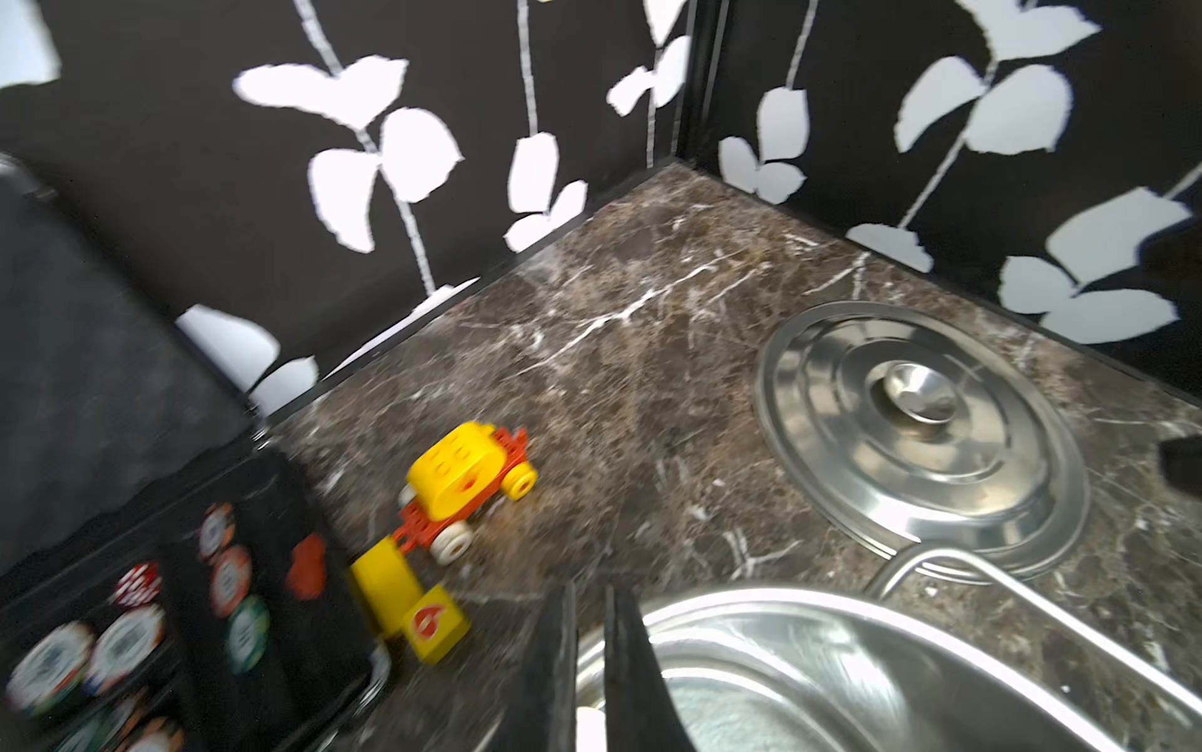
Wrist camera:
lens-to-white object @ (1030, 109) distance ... 16.4 inches
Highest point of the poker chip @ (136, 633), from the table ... 0.6 inches
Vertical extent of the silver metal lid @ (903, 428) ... 1.2 inches
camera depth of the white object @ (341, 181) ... 14.2 inches
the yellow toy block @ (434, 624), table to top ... 1.2 inches
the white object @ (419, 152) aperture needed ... 2.8 inches
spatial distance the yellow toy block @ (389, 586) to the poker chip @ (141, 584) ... 6.7 inches
